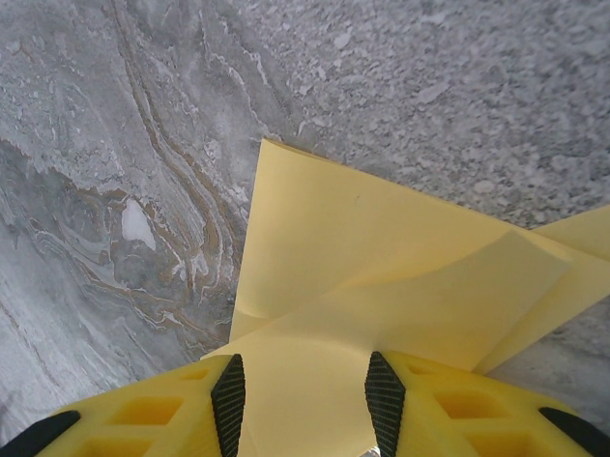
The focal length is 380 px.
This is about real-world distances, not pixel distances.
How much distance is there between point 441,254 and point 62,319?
0.21m

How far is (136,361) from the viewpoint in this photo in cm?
16.7

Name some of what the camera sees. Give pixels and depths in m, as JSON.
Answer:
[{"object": "paper", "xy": [382, 257], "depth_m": 0.086}]

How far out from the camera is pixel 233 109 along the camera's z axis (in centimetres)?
10.2

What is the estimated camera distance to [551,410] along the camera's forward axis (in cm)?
6.1

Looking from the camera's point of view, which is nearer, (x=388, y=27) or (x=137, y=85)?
(x=388, y=27)

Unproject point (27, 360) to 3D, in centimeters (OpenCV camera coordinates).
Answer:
(-19.3, 9.2, 26.1)

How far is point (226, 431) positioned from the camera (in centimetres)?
7.7

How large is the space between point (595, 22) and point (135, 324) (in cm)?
17.1

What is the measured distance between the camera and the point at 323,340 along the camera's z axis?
0.329 feet

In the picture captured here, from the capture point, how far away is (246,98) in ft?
0.32

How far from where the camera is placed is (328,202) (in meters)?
0.09

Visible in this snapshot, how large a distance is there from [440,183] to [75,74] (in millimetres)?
142

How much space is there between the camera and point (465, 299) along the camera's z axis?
0.08 m

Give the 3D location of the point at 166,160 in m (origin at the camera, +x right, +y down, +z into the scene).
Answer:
(-0.045, -0.022, 0.123)

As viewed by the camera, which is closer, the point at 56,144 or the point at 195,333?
the point at 195,333

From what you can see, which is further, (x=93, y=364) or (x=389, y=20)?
(x=93, y=364)

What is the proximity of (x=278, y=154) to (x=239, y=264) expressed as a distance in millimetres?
37
